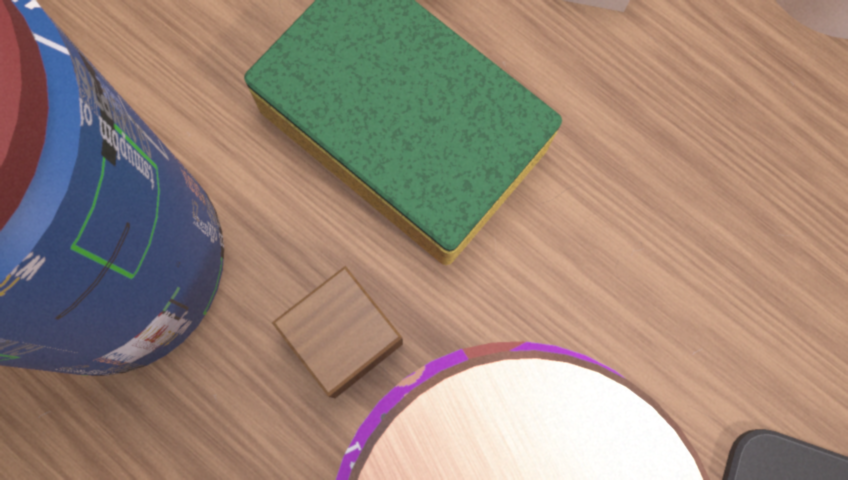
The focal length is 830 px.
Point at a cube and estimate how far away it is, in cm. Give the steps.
Location: (338, 333)
Edge pixels: (309, 294), (368, 371)
Span in the image = sqrt((368 - 309)**2 + (371 - 294)**2) = 97 px
Actual span ~ 3.0 cm
Depth = focal length * actual span / span in the image = 830 * 3.0 / 97 = 25.7 cm
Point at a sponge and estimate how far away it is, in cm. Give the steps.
Location: (404, 115)
Edge pixels: (296, 19), (508, 195)
Span in the image = sqrt((508 - 296)**2 + (195 - 19)**2) = 276 px
Actual span ~ 9.1 cm
Depth = focal length * actual span / span in the image = 830 * 9.1 / 276 = 27.4 cm
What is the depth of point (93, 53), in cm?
30.4
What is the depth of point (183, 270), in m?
0.239
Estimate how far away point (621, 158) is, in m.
0.300
